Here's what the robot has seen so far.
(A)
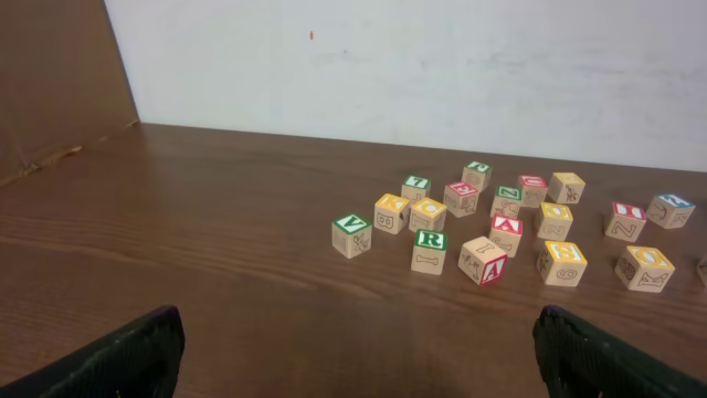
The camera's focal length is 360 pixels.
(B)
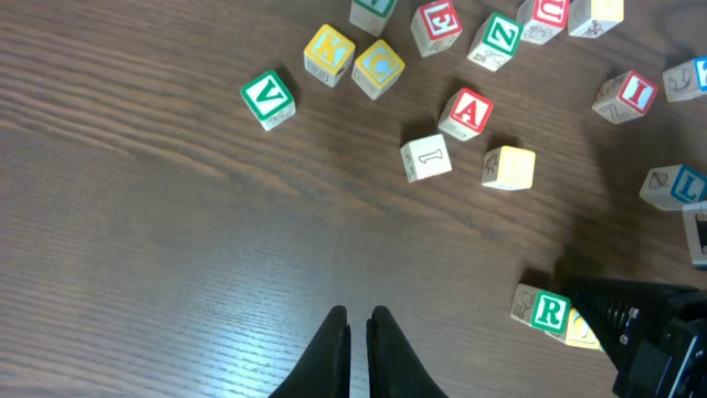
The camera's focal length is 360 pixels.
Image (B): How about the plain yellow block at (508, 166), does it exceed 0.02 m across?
yes
